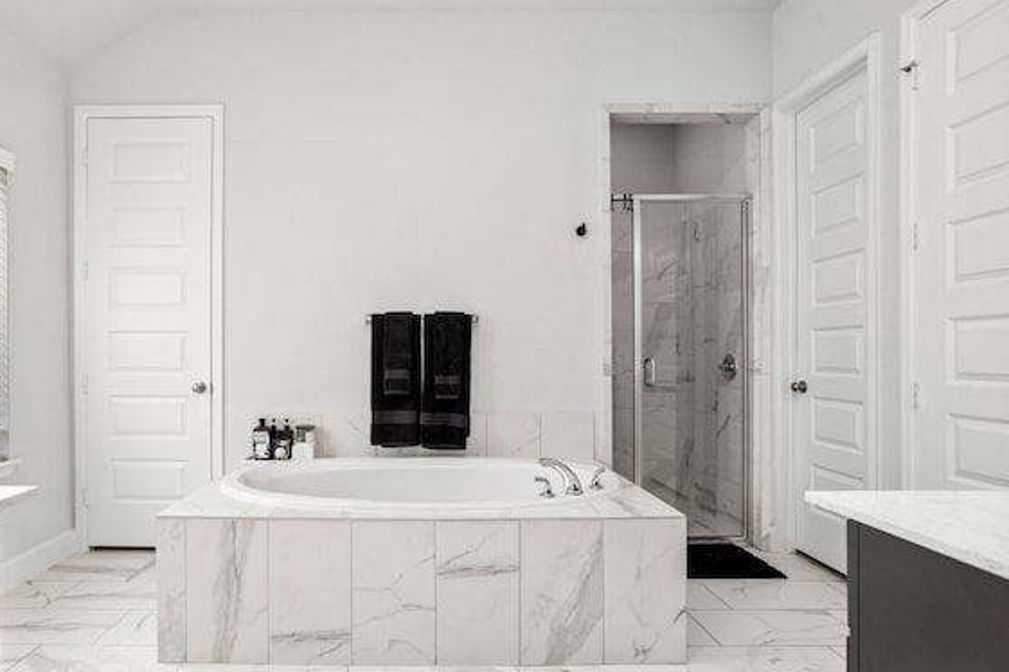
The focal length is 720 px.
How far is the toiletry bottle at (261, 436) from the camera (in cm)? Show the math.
Edge pixels: (261, 417), (261, 460)
Real size ≈ 19.6 cm
Apparent size = 460 - 417 = 43 px
Depth = focal length · real size / apparent size = 720 · 19.6 / 43 = 328.2 cm
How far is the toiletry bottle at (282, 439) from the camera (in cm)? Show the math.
Edge pixels: (282, 419), (282, 460)
Real size ≈ 18.6 cm
Apparent size = 460 - 419 = 41 px
Depth = focal length · real size / apparent size = 720 · 18.6 / 41 = 326.6 cm
